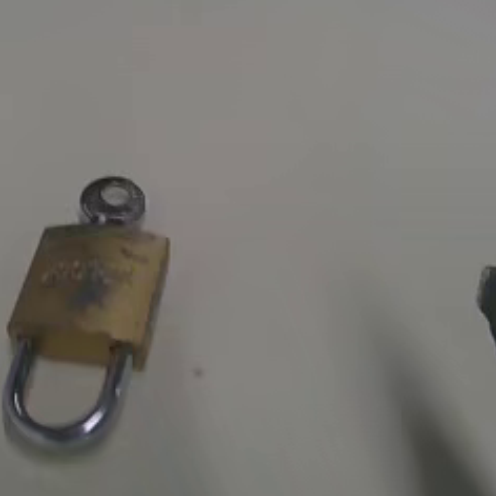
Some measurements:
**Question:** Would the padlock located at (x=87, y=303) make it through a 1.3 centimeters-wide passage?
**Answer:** no

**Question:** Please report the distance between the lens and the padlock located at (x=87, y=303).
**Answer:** The camera is 13.5 centimeters from the padlock located at (x=87, y=303).

